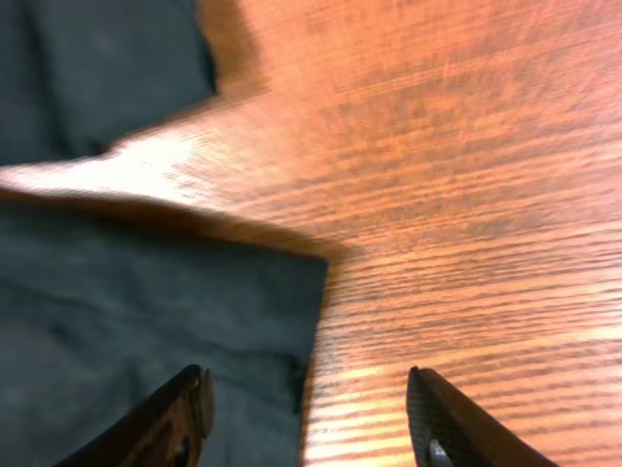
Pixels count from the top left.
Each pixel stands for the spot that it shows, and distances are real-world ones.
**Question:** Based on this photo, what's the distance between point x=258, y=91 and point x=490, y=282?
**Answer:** 3.4 inches

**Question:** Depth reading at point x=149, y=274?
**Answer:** 5.3 inches

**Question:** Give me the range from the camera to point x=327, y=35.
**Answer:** 4.5 inches

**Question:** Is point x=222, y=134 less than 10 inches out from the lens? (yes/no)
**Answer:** yes

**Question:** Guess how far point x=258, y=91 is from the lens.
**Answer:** 4.8 inches

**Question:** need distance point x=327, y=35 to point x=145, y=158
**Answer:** 2.6 inches

